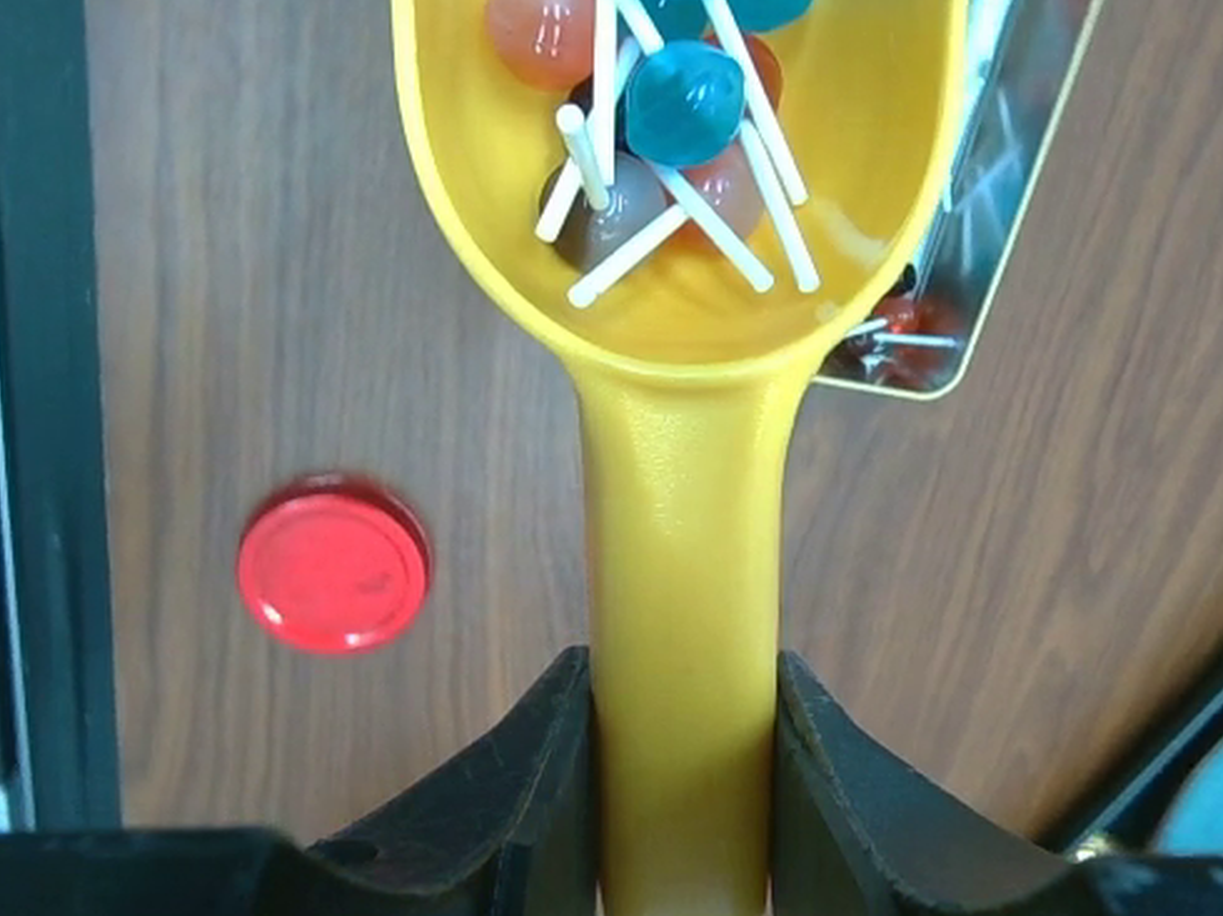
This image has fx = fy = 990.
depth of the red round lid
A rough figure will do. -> Around 33 cm
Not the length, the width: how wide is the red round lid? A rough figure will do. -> Around 6 cm
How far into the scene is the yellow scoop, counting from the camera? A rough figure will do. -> Around 10 cm
